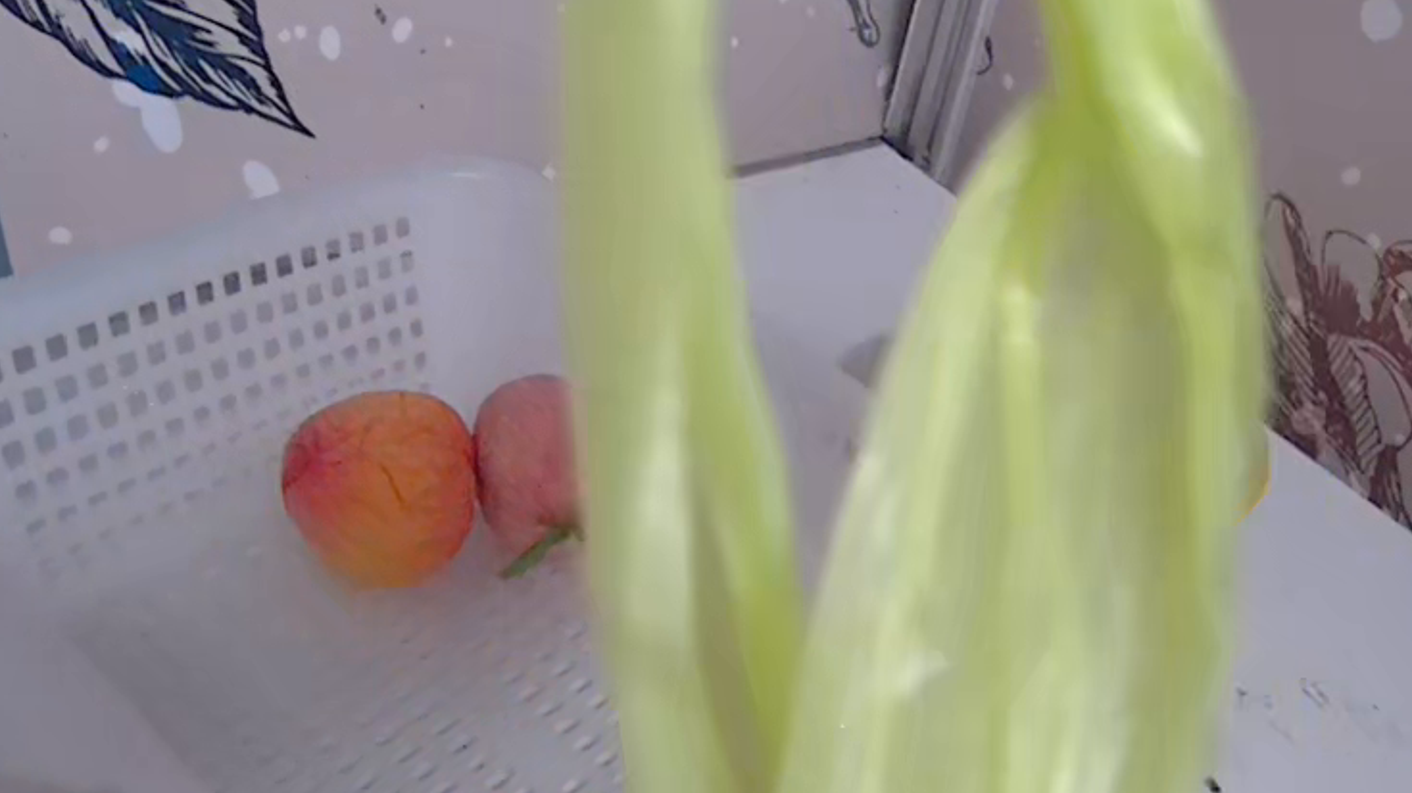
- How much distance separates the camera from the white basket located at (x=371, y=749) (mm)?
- About 434mm
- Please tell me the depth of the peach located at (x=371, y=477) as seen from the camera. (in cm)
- About 44.8cm
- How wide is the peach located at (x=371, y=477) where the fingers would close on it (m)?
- About 0.064m
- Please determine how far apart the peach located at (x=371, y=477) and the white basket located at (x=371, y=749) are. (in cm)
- About 8.6cm
